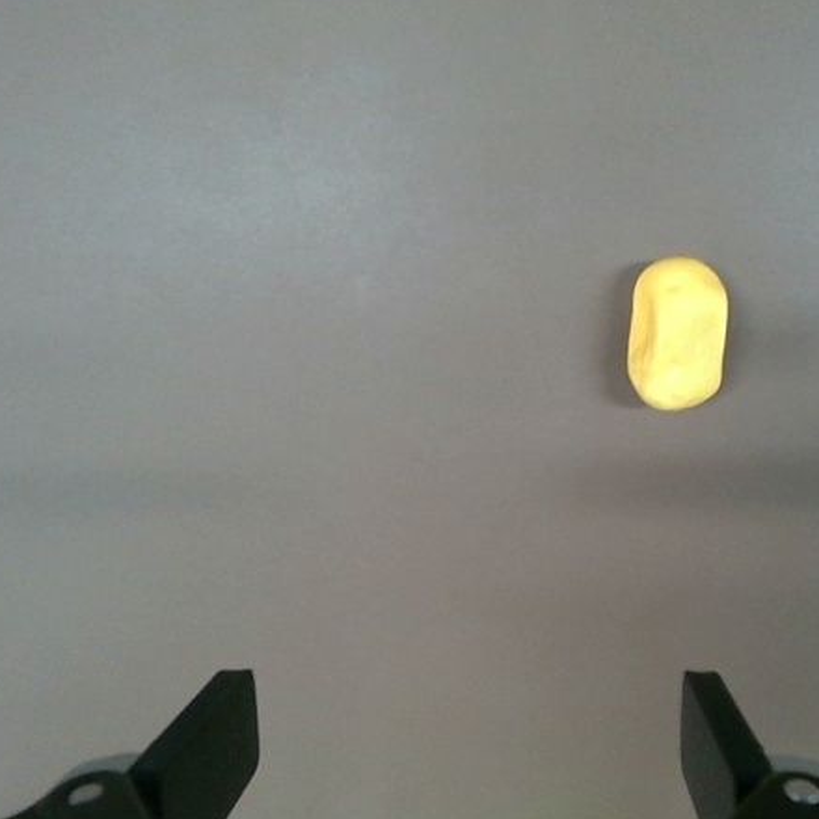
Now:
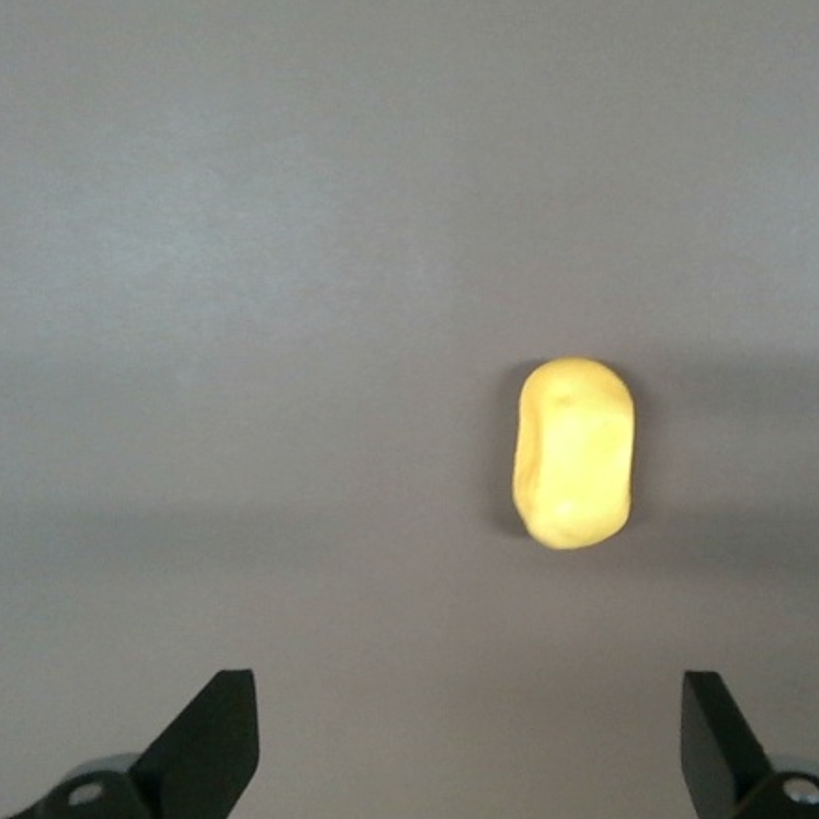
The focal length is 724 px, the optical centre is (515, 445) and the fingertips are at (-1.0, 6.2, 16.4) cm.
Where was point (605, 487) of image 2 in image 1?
[704, 358]
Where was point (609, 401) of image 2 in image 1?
[708, 289]
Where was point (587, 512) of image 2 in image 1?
[690, 379]
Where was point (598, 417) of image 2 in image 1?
[700, 302]
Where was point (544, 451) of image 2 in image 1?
[657, 329]
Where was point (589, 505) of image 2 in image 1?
[692, 373]
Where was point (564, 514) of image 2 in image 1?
[672, 380]
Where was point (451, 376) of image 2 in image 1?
[576, 276]
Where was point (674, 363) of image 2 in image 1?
[759, 262]
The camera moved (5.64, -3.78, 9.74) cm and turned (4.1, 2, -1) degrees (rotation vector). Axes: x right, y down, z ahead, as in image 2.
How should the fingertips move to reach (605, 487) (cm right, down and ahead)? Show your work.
Match in image 1: (704, 358)
Lens distortion: small
Without the rotation = (704, 358) rotated by (-4.1, -2, 1) degrees = (677, 414)
Parallax in y = 414 - 487 = -73 px
Pixels from centre = 414 - 445 = -31 px
Depth = (focal length * move down - pixels from centre * move ahead) / parallax = (724 * (-3.78) - (-31) * 9.74) / (-73) = (-2736.72 - (-301.94)) / (-73) = -2434.78 / (-73) = 33.4 cm
Right of the camera = (x - centre x) * depth / focal length = (605 - 515) * 33.4 / 724 = 4.2 cm
Down from the camera = (y - centre y) * depth / focal length = (487 - 445) * 33.4 / 724 = 1.9 cm
Offset = (right, down, depth) - fingertips = (4.2, 1.9, 33.4) - (-1.0, 6.2, 16.4) = (5.2, -4.3, 17.0) cm
If I closed now, would that point be between the fingertips? no
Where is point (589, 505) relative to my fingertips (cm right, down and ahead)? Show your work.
Match in image 1: (692, 373)
Lens distortion: small
Without the rotation = (692, 373) rotated by (-4.1, -2, 1) degrees = (665, 428)
Parallax in y = 428 - 505 = -77 px
Pixels from centre = 428 - 445 = -17 px
Depth = (focal length * move down - pixels from centre * move ahead) / parallax = (724 * (-3.78) - (-17) * 9.74) / (-77) = (-2736.72 - (-165.58)) / (-77) = -2571.14 / (-77) = 33.4 cm
Right of the camera = (x - centre x) * depth / focal length = (589 - 515) * 33.4 / 724 = 3.4 cm
Down from the camera = (y - centre y) * depth / focal length = (505 - 445) * 33.4 / 724 = 2.8 cm
Offset = (right, down, depth) - fingertips = (3.4, 2.8, 33.4) - (-1.0, 6.2, 16.4) = (4.4, -3.4, 17.0) cm
If I closed now, would that point be between the fingertips? no
